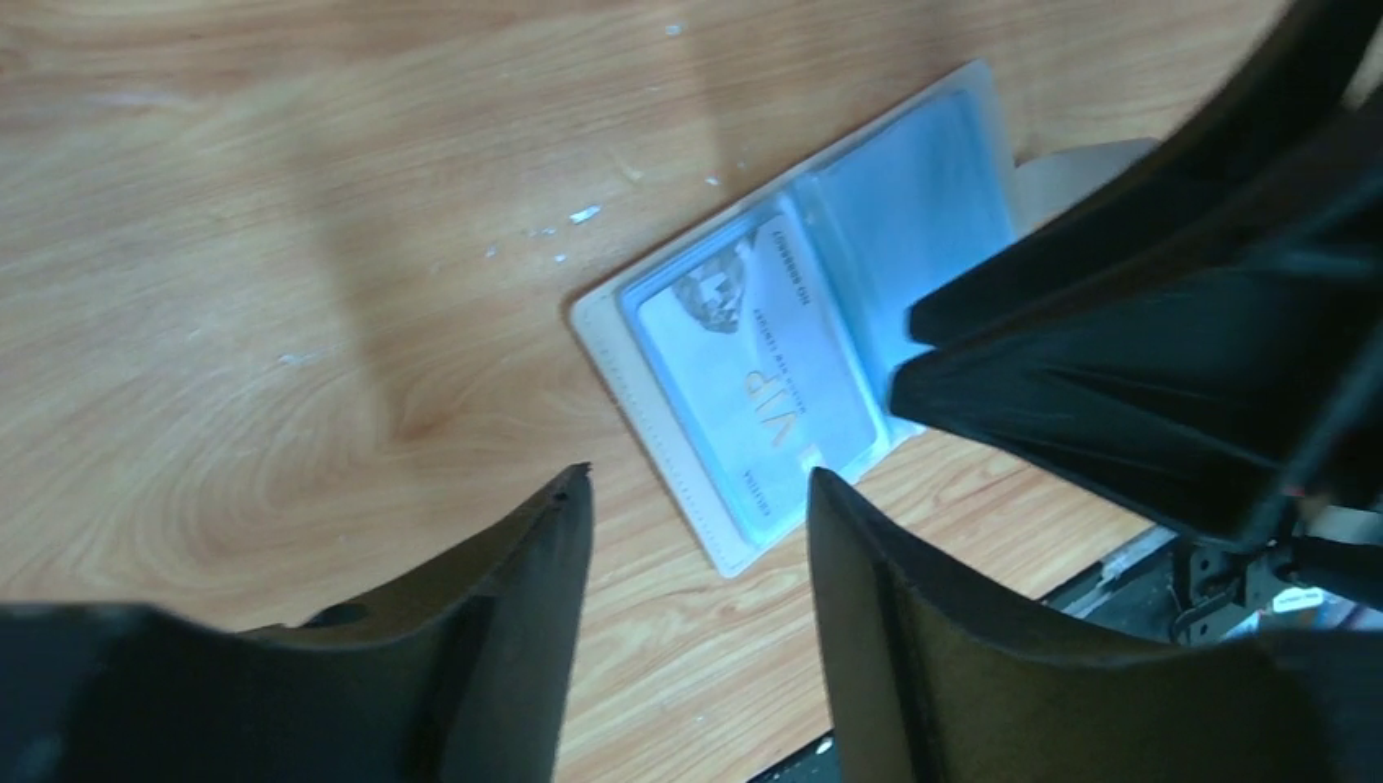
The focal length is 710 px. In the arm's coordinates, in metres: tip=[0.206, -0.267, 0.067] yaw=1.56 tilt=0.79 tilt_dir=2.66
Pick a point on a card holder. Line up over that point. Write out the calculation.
Card holder: pixel (741, 335)
Going straight down, the gripper lands at: (609, 418)
Error right in the picture ≈ 0.038 m
Error up in the picture ≈ 0.023 m
Picture right, in the arm's axes = (cos(yaw), sin(yaw)) = (cos(1.56), sin(1.56)) = (0.011, 1.000)
Picture up, in the arm's axes = (-sin(yaw), cos(yaw)) = (-1.000, 0.011)
Move = error right × picture right + error up × picture up = 0.038 × (0.011, 1.000) + 0.023 × (-1.000, 0.011) = (-0.023, 0.038) m
Goal = tip + move = (0.206, -0.267) + (-0.023, 0.038) = (0.183, -0.229) m
Length of the move = √((-0.023)² + 0.038²) = 0.044 m
Lined up before the move (within 0.02 m)? 0.044 ≥ 0.02, so no
